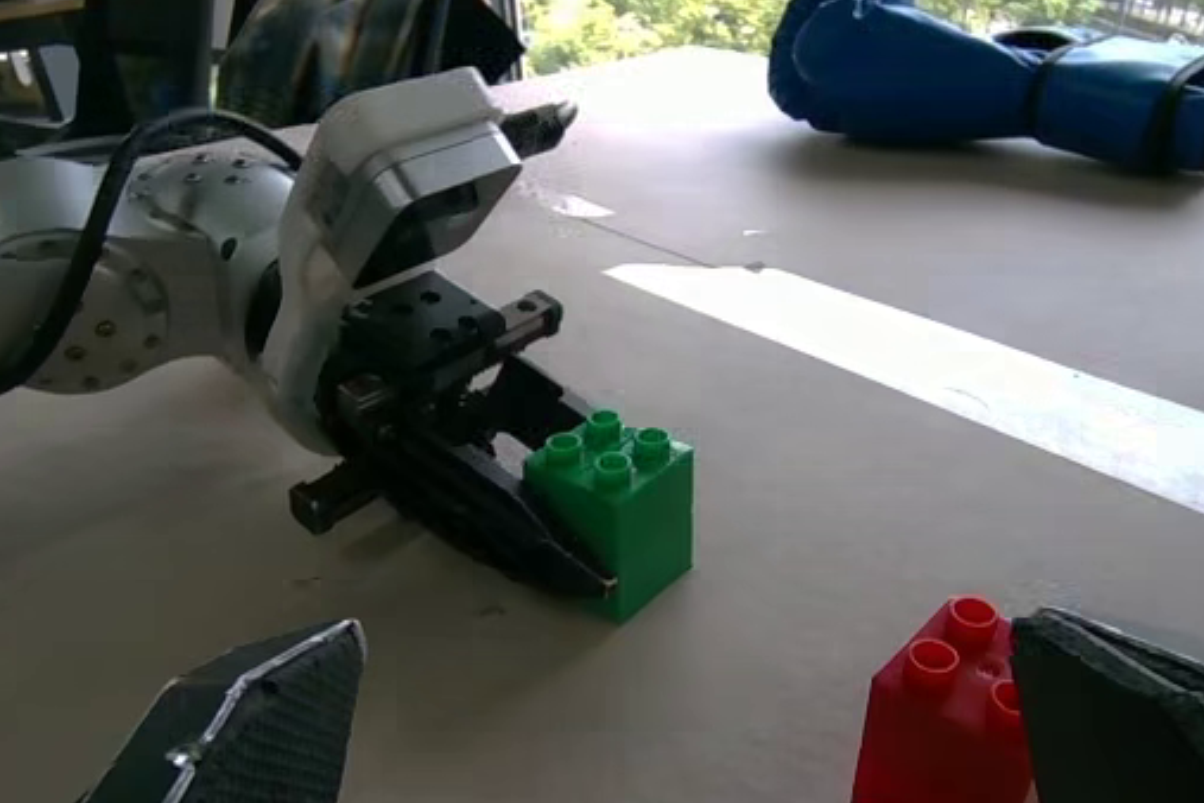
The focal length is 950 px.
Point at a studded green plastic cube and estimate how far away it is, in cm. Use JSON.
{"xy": [611, 481], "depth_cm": 22.1}
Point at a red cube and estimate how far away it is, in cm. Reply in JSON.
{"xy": [943, 768], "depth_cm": 16.8}
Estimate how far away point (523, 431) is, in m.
0.28
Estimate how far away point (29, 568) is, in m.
0.27
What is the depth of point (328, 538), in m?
0.28
